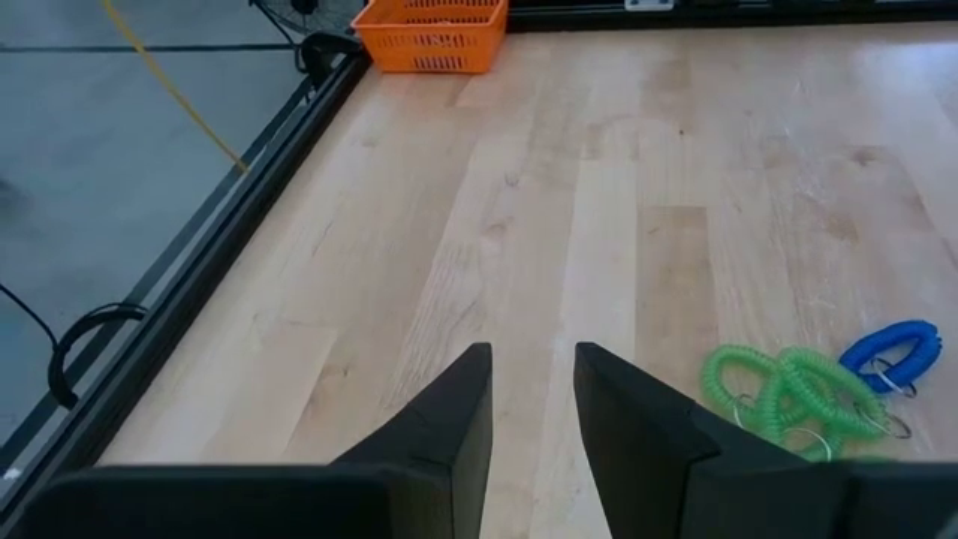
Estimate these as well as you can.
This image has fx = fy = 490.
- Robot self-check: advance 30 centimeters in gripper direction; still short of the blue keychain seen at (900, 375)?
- no
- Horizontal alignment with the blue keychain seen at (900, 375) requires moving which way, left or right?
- right
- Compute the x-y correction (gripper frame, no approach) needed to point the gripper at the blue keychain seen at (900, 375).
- 20.8 centimeters right; 8.0 centimeters down
